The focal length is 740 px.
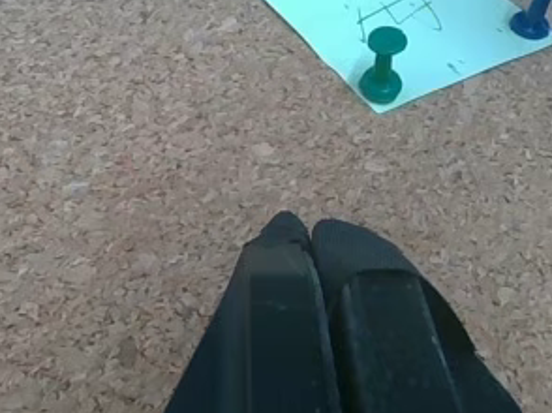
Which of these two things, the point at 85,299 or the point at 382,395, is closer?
the point at 382,395

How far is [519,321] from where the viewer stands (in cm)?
10.7

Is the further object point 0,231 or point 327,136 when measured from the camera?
point 327,136

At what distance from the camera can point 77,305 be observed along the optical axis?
0.331 ft

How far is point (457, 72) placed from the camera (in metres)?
0.143

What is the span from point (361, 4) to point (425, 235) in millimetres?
61

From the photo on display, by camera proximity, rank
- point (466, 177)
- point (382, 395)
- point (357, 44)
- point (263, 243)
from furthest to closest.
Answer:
1. point (357, 44)
2. point (466, 177)
3. point (263, 243)
4. point (382, 395)

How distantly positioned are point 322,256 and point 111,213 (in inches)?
1.46

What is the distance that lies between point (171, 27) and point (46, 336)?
71 millimetres

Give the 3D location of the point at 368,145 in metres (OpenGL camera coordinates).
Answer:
(0.016, 0.010, -0.128)

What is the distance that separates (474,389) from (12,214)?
7.2cm

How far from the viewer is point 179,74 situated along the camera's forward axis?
135 mm

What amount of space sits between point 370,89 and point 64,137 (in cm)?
5.5

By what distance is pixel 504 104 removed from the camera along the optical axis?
13.9 centimetres

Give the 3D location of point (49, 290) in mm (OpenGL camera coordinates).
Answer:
(-31, -12, -102)

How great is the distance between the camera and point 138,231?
0.360 feet

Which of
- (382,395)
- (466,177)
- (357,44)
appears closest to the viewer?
(382,395)

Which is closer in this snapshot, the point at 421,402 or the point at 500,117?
the point at 421,402

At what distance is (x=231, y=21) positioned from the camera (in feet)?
0.483

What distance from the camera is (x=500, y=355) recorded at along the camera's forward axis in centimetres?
10.3

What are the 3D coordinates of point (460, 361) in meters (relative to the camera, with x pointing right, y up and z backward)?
(0.018, -0.015, -0.073)

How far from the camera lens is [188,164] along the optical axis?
120mm
